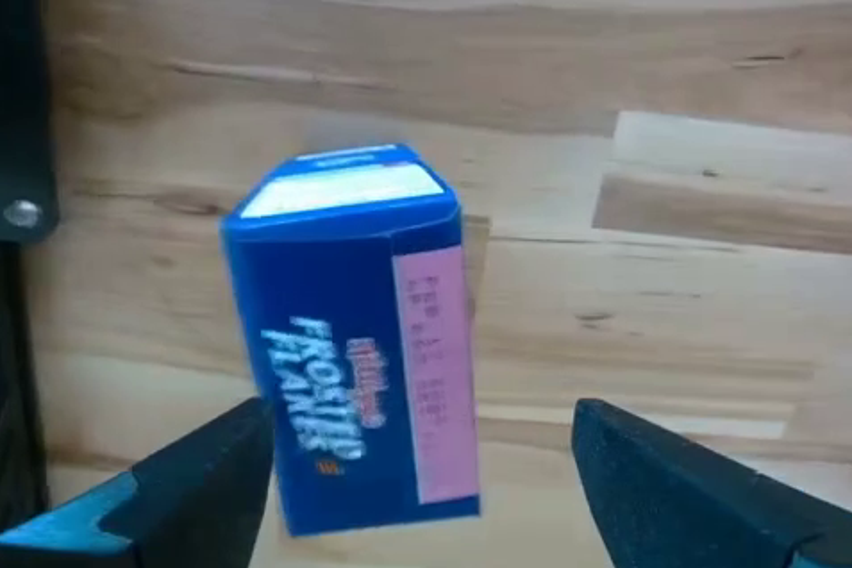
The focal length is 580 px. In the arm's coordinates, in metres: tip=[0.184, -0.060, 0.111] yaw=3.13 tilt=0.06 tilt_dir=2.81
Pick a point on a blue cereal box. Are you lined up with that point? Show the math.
Blue cereal box: pixel (349, 340)
Spot straight below the gripper: (432, 425)
Error right in the image ≈ -0.015 m
Error up in the image ≈ 0.019 m
Image right, in the arm's axes = (cos(yaw), sin(yaw)) = (cos(3.13), sin(3.13)) = (-1.000, 0.012)
Image up, in the arm's axes = (-sin(yaw), cos(yaw)) = (-0.012, -1.000)
Move = error right × image right + error up × image up = -0.015 × (-1.000, 0.012) + 0.019 × (-0.012, -1.000) = (0.015, -0.019) m
Goal = tip + move = (0.184, -0.060) + (0.015, -0.019) = (0.199, -0.079) m
Length of the move = √(0.015² + (-0.019)²) = 0.024 m
Lined up (within 0.02 m)? 0.024 ≥ 0.02, so no
